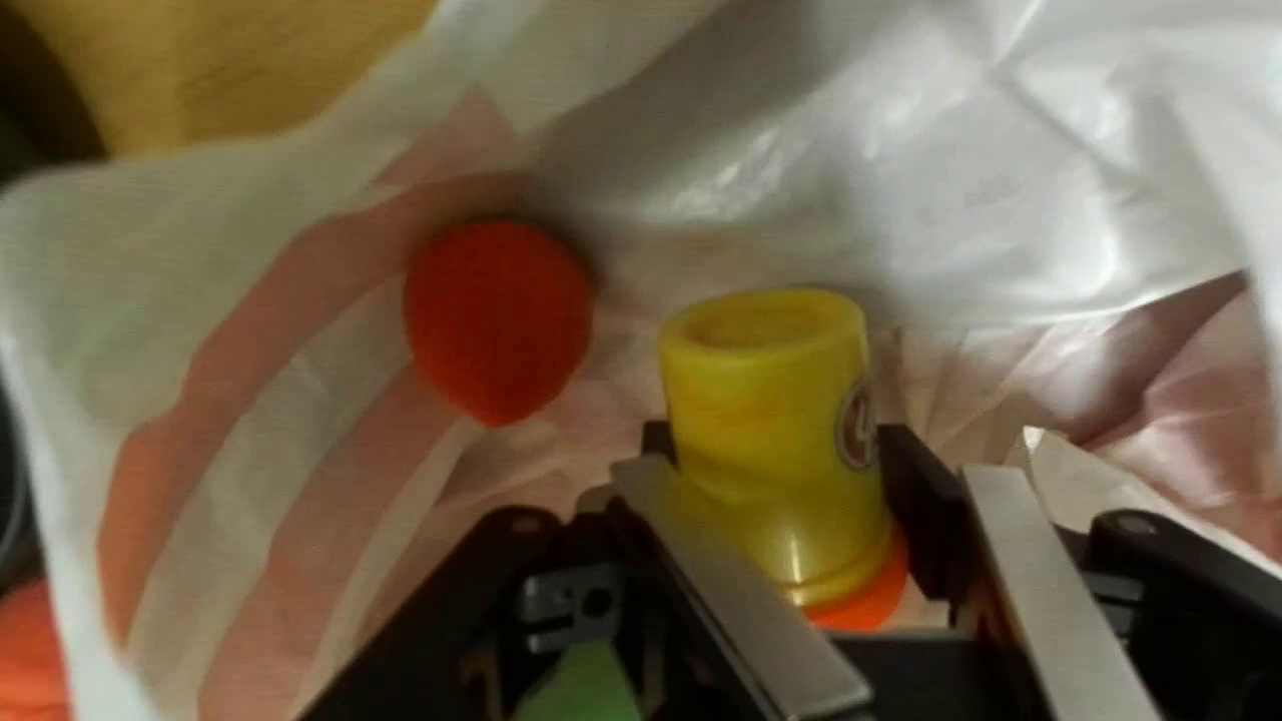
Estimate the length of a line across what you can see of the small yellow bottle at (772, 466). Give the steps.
Real size: about 4.0 cm
Opposite edges: (665, 485), (878, 448)
Size in the image = sqrt((878 - 665)^2 + (485 - 448)^2) = 216 px
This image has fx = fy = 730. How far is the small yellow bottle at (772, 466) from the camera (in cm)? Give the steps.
Depth = focal length * real size / size in the image = 730 * 4.0 / 216 = 13.5 cm
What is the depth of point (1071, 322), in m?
0.18
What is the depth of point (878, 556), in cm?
13.6
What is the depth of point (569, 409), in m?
0.21
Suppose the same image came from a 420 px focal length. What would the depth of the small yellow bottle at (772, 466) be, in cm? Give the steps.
Depth = focal length * real size / size in the image = 420 * 4.0 / 216 = 7.8 cm
